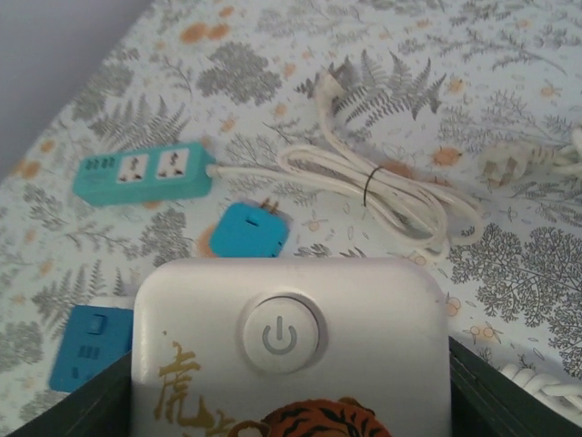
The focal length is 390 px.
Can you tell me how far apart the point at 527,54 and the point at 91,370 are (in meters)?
0.458

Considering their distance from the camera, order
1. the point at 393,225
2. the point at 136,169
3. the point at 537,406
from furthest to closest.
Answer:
1. the point at 136,169
2. the point at 393,225
3. the point at 537,406

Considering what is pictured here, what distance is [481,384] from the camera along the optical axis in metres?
0.070

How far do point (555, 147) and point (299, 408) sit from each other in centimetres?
35.4

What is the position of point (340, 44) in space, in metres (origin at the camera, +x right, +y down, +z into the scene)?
(0.057, -0.199, 0.447)

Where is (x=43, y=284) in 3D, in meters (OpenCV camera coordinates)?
(-0.273, 0.073, 0.424)

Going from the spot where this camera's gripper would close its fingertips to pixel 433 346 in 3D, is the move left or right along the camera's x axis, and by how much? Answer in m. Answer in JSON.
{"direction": "right", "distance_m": 0.023}

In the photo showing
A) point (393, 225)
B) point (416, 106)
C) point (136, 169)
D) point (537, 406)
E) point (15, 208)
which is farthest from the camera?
point (15, 208)

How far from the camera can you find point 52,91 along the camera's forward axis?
0.586 metres

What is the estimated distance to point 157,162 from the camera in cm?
40.9

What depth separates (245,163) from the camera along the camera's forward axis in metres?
0.413

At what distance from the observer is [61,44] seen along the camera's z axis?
1.878 ft

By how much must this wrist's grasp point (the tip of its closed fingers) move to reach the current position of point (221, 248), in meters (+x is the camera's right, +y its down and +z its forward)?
(-0.065, -0.008, 0.263)

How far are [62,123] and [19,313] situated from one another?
26.6 centimetres

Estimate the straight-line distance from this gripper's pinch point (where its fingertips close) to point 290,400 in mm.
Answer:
32

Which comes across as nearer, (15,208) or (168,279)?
(168,279)

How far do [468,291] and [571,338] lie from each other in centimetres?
7.0

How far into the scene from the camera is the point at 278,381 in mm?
64

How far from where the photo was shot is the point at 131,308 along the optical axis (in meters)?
0.377

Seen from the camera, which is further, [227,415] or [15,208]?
[15,208]

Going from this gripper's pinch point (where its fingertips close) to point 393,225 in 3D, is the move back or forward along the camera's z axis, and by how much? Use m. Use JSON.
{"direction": "forward", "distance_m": 0.226}

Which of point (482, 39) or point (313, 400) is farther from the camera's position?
point (482, 39)

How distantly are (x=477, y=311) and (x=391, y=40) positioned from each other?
0.299 meters

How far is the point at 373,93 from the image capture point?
404 mm

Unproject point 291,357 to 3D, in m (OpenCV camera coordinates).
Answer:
(0.000, 0.023, 0.064)

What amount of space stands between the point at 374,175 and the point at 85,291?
0.314 metres

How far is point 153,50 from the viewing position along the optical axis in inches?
21.54
